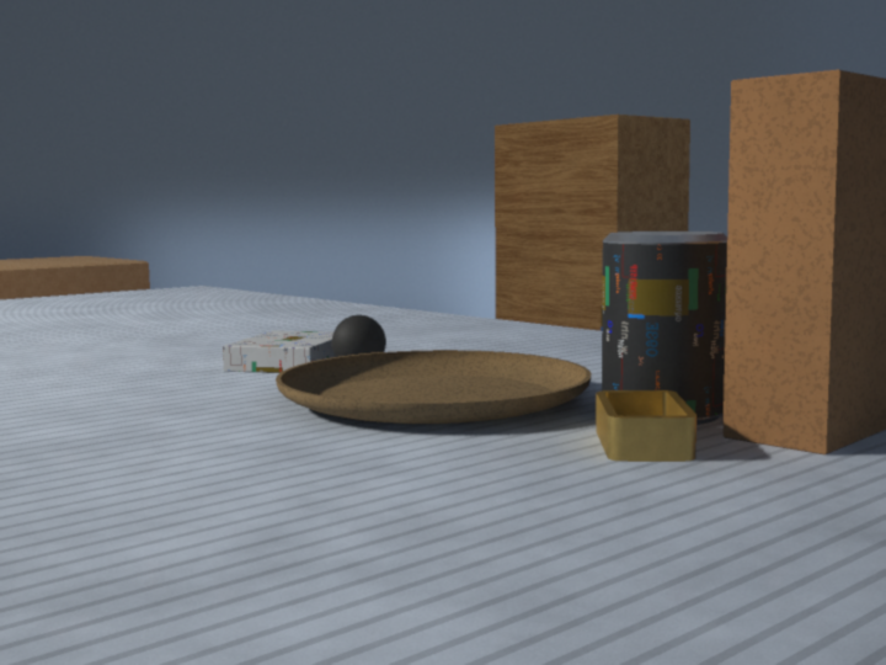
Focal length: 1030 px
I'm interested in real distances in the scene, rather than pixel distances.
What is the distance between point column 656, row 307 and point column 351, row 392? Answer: 22.0 cm
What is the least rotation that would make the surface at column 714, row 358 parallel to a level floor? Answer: 90°
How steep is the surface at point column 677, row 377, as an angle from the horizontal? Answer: 90°
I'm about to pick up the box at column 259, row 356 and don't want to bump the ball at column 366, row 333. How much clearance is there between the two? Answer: 0.8 cm
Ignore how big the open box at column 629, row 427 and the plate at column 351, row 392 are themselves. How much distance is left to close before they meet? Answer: 2.8 cm
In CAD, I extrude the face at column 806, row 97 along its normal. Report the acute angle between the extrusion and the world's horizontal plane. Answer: 0°
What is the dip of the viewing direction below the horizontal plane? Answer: 7°
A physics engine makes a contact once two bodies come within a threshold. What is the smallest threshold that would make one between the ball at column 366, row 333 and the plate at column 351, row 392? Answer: 2.3 cm
